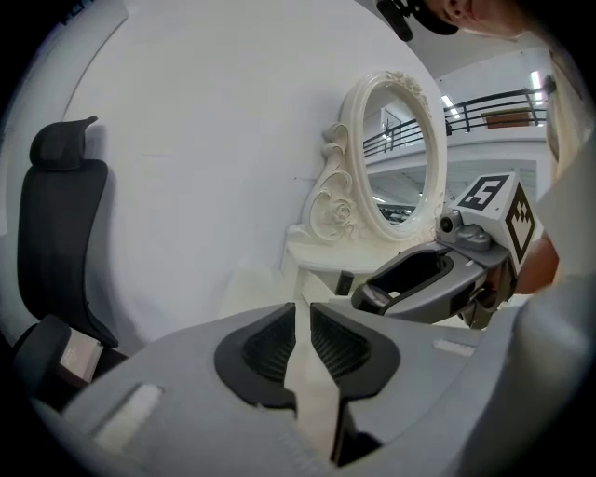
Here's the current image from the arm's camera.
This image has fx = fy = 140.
Find the real distance, not the image one, between the point at <318, 194> and the point at <182, 159>. Use millimeters. Answer in a sentence.
Answer: The real-world distance between the point at <318, 194> and the point at <182, 159> is approximately 353 mm.
What's the spatial distance between the point at <274, 169> and the point at <334, 346>, in millimeters? Answer in a sentence.
Answer: The distance from the point at <274, 169> to the point at <334, 346> is 363 mm.
How far is the point at <242, 203> from me, looking through this camera, in millimeters? Answer in a sentence.
Answer: The point at <242, 203> appears at a camera distance of 331 mm.
Which is nearer to us in this shot, the point at <334, 346> or the point at <413, 156>? Answer in a sentence.
Answer: Measured from the camera, the closer of the point at <334, 346> and the point at <413, 156> is the point at <334, 346>.
How far do you reckon the point at <242, 203> is from the point at <324, 111>, in millimeters? Answer in a sentence.
Answer: Measured point to point, the point at <242, 203> and the point at <324, 111> are 353 mm apart.
Find the depth of the point at <182, 159>. Use millimeters. Answer in a sentence.
Answer: The camera sees the point at <182, 159> at a depth of 262 mm.
